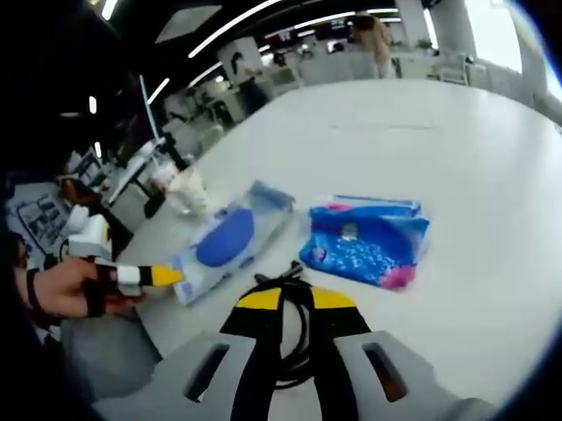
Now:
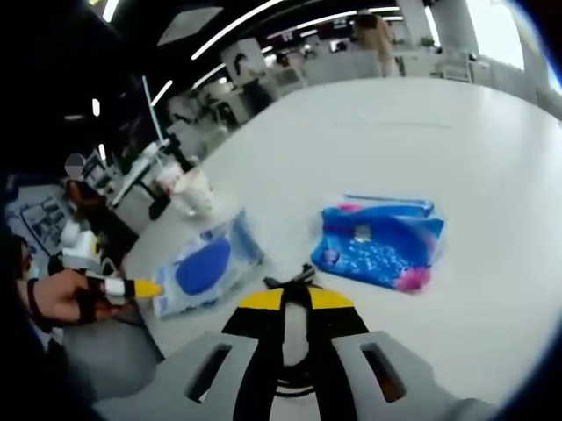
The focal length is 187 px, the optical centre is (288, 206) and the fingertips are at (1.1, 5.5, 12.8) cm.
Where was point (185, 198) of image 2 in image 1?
[180, 197]
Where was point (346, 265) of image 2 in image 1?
[333, 262]
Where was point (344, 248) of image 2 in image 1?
[331, 246]
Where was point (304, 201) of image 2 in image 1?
[294, 200]
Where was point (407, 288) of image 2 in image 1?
[392, 286]
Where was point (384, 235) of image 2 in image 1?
[370, 234]
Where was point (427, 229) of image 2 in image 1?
[412, 228]
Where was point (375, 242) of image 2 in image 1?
[361, 240]
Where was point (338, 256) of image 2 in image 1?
[325, 254]
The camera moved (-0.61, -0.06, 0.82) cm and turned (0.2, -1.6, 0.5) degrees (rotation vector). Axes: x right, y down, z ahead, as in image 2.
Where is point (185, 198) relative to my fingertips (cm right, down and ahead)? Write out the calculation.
Match in image 1: (180, 197)
Lens distortion: too large to triangulate
Estimated depth: about 29.4 cm
Right of the camera: about -18.2 cm
Down from the camera: about -1.5 cm
Offset = (right, down, depth) - fingertips = (-18.2, -1.5, 29.4) - (1.1, 5.5, 12.8) = (-19.3, -7.0, 16.6) cm
Between the fingers? no
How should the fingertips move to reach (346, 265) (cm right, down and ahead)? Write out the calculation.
Match in image 1: (333, 262)
Lens distortion: small
Without the rotation = (333, 262) rotated by (-0.2, 1.6, -0.5) degrees = (339, 263)
Shift in x = 339 - 346 = -7 px, too small to triangulate
Estimated depth: about 17.7 cm
Right of the camera: about 5.9 cm
Down from the camera: about 6.0 cm
Offset = (right, down, depth) - fingertips = (5.9, 6.0, 17.7) - (1.1, 5.5, 12.8) = (4.8, 0.5, 4.9) cm
Between the fingers? no
